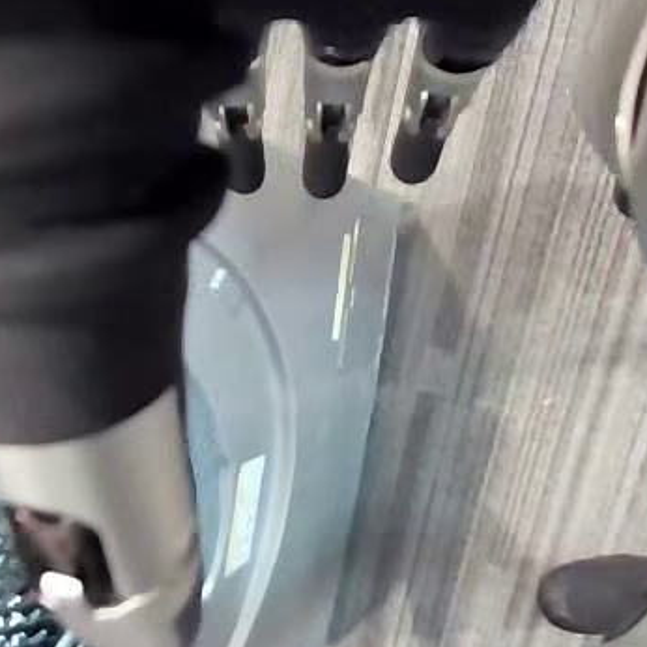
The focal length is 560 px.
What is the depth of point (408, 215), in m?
0.616
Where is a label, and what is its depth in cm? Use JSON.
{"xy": [249, 483], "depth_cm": 41.2}
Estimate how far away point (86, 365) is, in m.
0.058
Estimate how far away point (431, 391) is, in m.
0.612
